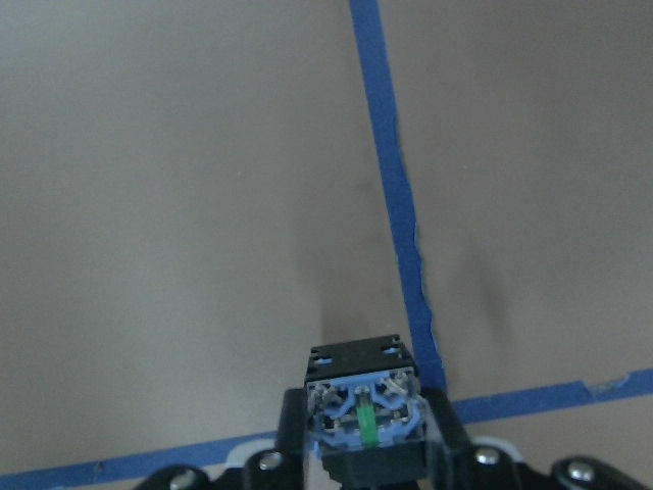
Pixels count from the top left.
Question: Guess how far the surface at (x=367, y=453) is from the lens. No need to be exact.
Answer: 142 millimeters

Question: Determine whether the surface at (x=229, y=350) is positioned at a distance of less than 130 millimeters from the camera. Reply YES or NO.
Answer: NO

Question: In three-dimensional space, how far apart are the surface at (x=614, y=385) and the surface at (x=367, y=453)? No need to be exact.
Answer: 101 millimeters

